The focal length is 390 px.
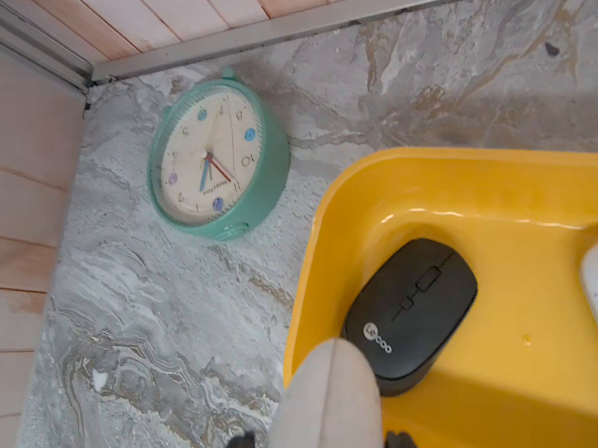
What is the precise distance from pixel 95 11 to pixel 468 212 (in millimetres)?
427

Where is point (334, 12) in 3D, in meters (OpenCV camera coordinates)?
(0.032, -0.173, 0.340)

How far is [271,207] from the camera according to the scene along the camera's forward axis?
313 millimetres

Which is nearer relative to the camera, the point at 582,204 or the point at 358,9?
the point at 582,204

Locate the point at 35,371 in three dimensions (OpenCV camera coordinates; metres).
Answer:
(-0.272, 0.143, 0.415)

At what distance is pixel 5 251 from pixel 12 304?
60mm

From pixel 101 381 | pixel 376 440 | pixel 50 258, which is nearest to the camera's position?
pixel 376 440

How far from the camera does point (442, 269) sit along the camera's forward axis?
0.226 m

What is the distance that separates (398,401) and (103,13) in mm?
458

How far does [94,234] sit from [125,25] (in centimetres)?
21.7

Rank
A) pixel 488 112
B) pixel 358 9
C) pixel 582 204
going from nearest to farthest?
pixel 582 204
pixel 488 112
pixel 358 9

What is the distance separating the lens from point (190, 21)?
0.416 metres

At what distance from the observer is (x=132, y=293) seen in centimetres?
37.3

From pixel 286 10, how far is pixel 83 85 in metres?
0.296

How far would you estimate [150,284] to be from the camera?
364 mm

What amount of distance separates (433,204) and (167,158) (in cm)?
22.7

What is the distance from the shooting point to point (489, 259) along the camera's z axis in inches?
9.11

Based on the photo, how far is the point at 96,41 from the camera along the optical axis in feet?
1.545

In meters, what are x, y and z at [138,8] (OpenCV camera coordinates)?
(-0.165, -0.209, 0.413)

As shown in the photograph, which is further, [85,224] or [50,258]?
[50,258]

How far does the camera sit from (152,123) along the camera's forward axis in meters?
0.408

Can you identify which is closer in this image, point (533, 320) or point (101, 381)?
point (533, 320)

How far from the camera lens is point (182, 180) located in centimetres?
32.9
